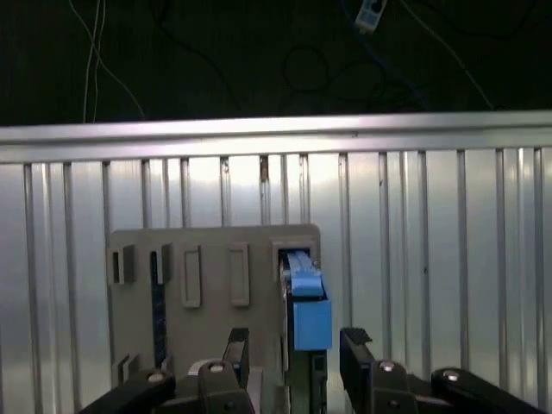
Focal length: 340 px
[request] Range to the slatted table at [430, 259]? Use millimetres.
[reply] 345
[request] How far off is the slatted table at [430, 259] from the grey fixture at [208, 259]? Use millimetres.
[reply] 223
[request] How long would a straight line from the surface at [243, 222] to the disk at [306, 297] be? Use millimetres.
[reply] 169
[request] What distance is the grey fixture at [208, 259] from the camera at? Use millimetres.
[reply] 336
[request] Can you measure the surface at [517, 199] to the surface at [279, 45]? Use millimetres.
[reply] 1012
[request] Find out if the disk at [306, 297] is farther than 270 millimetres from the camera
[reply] No.
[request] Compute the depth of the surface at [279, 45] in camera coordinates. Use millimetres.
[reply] 1162
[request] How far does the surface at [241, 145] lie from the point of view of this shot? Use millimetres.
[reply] 345
